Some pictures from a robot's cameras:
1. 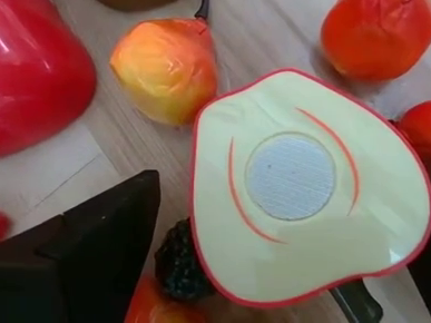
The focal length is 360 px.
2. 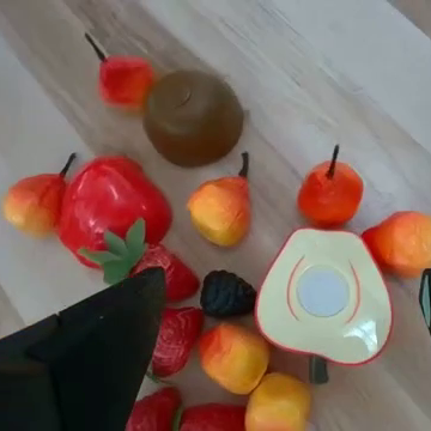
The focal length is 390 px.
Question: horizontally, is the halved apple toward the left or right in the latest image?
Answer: right

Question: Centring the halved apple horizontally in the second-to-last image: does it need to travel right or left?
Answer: left

